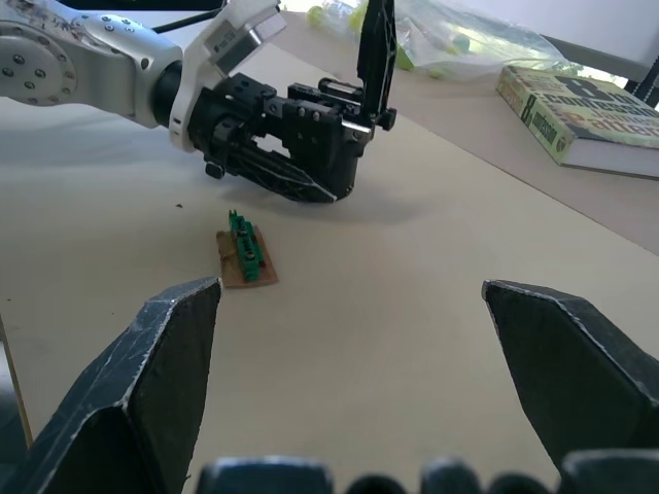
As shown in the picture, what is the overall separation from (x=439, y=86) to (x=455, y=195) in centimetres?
30.0

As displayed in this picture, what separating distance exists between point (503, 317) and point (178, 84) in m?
0.255

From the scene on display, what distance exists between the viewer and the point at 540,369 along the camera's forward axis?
0.081 metres

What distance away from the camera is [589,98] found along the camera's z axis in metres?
0.509

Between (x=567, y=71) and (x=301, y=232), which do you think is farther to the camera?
(x=567, y=71)

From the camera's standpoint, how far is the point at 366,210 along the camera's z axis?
30.3 cm

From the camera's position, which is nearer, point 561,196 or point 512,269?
point 512,269

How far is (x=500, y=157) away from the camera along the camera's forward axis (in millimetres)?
419

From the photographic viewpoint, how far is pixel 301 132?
0.261 meters

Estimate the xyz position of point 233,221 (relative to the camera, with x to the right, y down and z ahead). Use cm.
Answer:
(-5.9, -1.4, 24.7)

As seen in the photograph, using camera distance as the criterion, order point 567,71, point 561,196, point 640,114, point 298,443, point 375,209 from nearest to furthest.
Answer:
point 298,443 → point 375,209 → point 561,196 → point 640,114 → point 567,71

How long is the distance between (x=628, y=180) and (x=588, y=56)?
50.4cm

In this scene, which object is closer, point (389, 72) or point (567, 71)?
point (389, 72)

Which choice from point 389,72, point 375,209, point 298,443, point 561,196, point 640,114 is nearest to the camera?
point 298,443

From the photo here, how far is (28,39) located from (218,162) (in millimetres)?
129

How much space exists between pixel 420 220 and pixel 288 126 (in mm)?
119

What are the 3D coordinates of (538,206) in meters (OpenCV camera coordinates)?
(0.182, -0.034, 0.353)

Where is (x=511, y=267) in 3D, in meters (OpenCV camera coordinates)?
(0.124, 0.015, 0.276)

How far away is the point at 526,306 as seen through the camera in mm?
86

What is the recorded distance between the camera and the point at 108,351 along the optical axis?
0.214ft

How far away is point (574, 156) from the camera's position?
16.43 inches

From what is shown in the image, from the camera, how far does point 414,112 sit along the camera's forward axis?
488 millimetres

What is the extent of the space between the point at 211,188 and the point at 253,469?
10.43 inches
